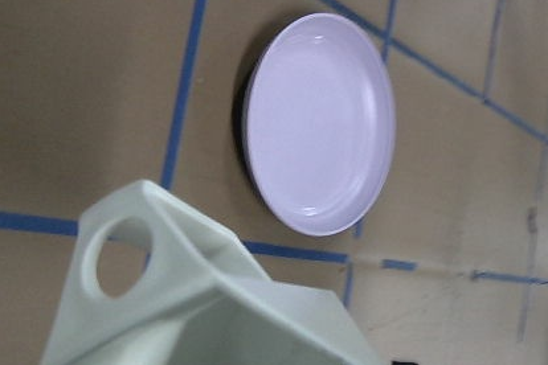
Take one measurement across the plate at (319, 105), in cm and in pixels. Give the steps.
True span ≈ 19.5 cm
Edges: (319, 13), (319, 234)
Span in the image = 234 - 13 = 221 px
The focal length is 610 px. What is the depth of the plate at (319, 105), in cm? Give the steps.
Distance = focal length · true span / span in the image = 610 · 19.5 / 221 = 53.8 cm
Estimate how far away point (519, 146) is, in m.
0.944
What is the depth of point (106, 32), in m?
0.400
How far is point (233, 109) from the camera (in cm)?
48.9
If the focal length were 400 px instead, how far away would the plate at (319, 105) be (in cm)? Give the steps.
Distance = focal length · true span / span in the image = 400 · 19.5 / 221 = 35.3 cm
